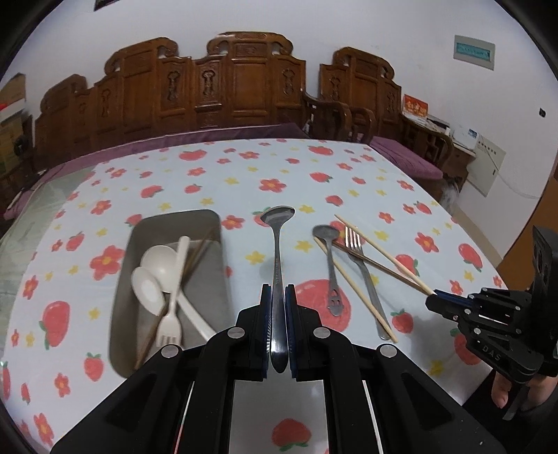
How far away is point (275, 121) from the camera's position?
3.879 ft

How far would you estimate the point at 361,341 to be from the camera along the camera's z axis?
0.693ft

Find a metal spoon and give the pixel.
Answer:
(277, 244)

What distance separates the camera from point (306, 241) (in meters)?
0.322

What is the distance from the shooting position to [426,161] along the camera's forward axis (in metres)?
1.138

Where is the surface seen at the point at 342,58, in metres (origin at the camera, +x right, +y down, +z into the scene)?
(0.432, -1.209, 1.022)

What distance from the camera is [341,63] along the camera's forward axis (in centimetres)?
104.6

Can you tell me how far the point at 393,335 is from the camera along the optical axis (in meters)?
0.212

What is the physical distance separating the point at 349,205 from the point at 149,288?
0.372 meters

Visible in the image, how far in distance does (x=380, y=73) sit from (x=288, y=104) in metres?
0.790

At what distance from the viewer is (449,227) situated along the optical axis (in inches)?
15.59

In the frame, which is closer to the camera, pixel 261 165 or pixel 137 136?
pixel 261 165

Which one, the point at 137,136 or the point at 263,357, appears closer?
the point at 263,357

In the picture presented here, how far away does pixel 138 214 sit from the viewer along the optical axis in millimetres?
339

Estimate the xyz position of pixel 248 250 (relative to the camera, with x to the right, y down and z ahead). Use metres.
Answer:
(-0.042, 0.019, 0.299)

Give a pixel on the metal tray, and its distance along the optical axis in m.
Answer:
[133, 244], 0.226 m

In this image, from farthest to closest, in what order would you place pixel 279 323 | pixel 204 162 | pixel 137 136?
pixel 137 136, pixel 204 162, pixel 279 323

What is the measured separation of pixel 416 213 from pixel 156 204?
0.556 metres
